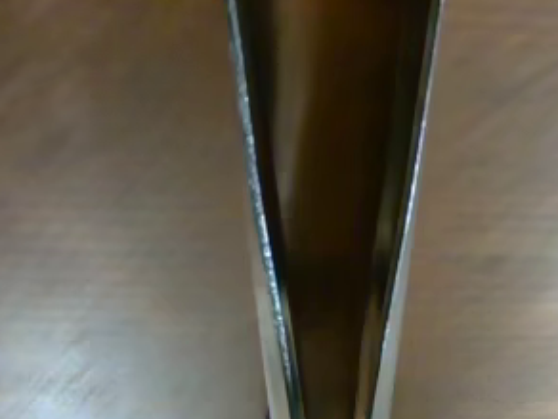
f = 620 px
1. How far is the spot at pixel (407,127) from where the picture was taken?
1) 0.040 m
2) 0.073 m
2
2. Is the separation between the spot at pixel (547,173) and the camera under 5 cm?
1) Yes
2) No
2
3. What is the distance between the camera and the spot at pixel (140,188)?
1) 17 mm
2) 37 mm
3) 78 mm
3
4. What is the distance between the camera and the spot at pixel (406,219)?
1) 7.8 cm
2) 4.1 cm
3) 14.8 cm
1
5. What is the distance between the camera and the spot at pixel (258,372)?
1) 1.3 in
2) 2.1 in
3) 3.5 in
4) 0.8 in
3
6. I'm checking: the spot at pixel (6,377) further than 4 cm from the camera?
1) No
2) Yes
2
